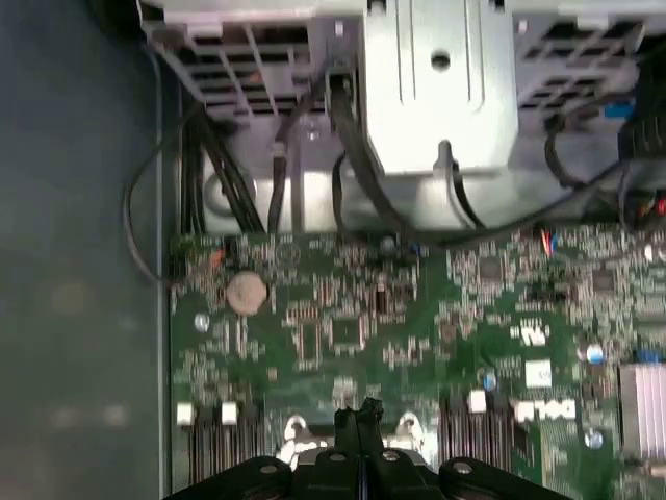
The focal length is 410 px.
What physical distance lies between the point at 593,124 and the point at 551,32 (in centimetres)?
10.6

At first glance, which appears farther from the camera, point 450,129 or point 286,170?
point 286,170

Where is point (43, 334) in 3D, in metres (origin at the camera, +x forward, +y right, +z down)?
(0.121, -0.086, 0.024)

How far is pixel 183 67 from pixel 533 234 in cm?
17.7

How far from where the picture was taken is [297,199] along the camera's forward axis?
22.7cm

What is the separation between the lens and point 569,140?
9.03 inches

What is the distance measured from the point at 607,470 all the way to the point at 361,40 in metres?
0.233

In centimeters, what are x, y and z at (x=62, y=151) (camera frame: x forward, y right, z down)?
(13.3, -8.8, -3.4)

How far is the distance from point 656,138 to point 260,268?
17.5 cm

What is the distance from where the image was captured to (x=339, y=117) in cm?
14.3

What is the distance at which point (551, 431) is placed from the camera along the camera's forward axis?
208mm

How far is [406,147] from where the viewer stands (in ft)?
0.429

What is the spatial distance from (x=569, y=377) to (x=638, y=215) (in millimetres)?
90

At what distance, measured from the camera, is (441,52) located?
0.132 metres

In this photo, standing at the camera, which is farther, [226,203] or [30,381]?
[226,203]

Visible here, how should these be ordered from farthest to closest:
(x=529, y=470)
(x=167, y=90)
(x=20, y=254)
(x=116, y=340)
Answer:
(x=167, y=90)
(x=529, y=470)
(x=116, y=340)
(x=20, y=254)

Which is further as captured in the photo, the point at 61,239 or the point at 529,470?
the point at 529,470

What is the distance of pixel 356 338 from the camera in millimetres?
209

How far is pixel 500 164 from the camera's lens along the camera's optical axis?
130 mm

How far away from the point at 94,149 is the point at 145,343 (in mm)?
88

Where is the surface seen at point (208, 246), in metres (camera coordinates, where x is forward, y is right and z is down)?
(0.210, -0.063, -0.005)

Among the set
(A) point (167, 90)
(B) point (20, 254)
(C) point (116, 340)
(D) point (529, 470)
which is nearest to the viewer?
(B) point (20, 254)

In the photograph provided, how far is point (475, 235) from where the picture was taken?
20.4 centimetres
